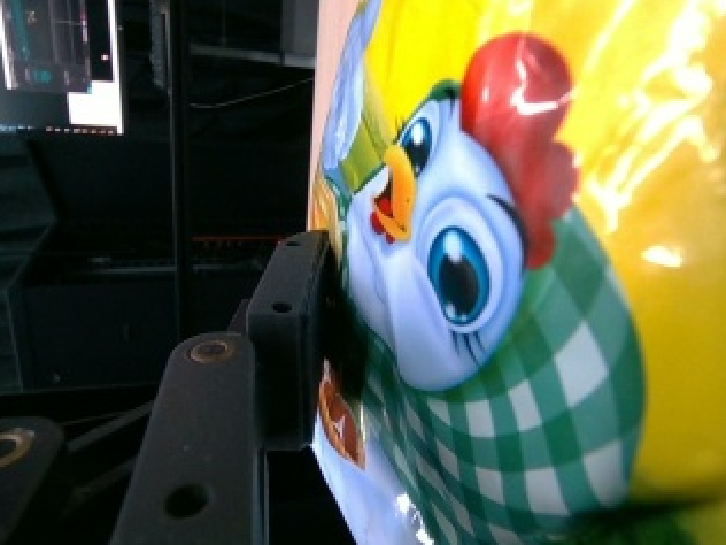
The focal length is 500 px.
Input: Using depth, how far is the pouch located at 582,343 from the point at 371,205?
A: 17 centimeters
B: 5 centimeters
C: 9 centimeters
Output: B
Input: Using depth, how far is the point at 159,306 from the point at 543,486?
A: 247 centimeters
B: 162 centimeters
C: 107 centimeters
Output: B
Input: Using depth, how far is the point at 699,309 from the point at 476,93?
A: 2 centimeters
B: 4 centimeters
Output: B
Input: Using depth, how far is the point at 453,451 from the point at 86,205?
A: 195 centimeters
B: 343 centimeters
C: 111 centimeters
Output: A
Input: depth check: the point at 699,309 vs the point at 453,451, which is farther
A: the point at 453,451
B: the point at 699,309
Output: A
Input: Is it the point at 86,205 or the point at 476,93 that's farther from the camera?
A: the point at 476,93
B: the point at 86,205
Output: B
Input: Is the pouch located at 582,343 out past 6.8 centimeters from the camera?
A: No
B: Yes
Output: A
